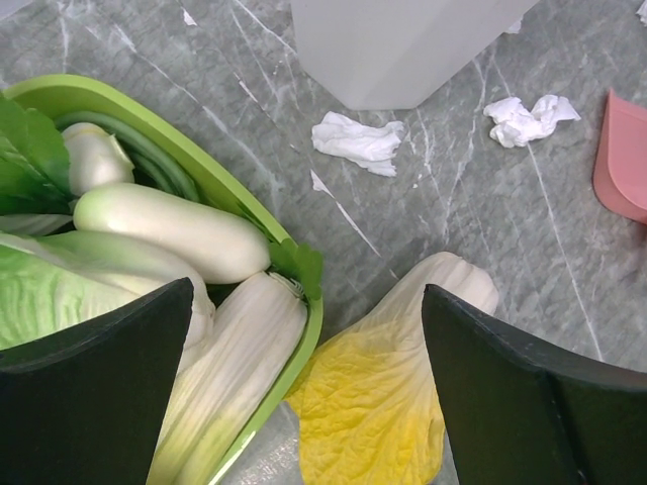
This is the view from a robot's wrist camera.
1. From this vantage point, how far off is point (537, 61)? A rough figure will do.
The camera is 16 inches from point (537, 61).
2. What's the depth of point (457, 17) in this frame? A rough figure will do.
Maybe 9 inches.
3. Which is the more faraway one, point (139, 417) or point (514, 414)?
Point (139, 417) sits farther back.
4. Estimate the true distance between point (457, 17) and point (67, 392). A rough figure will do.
Just about 10 inches.
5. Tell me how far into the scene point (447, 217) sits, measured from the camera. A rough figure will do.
About 15 inches.
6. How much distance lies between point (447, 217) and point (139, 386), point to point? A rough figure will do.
The distance is about 13 inches.
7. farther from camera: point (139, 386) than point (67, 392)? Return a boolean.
true
